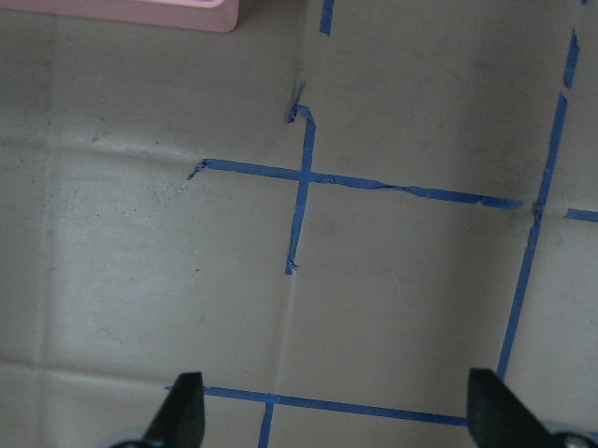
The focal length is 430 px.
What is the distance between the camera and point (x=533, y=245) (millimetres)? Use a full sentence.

Point (x=533, y=245) sits 444 mm from the camera.

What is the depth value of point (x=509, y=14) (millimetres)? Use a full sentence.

The range from the camera to point (x=509, y=14) is 409 mm.

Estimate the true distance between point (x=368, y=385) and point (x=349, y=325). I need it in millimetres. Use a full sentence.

The distance of point (x=368, y=385) from point (x=349, y=325) is about 72 mm.

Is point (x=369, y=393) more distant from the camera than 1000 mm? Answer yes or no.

no

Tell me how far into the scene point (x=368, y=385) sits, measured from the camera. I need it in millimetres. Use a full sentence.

The range from the camera to point (x=368, y=385) is 468 mm.

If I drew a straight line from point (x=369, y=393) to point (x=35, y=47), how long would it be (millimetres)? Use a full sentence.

The actual distance between point (x=369, y=393) and point (x=35, y=47) is close to 483 mm.

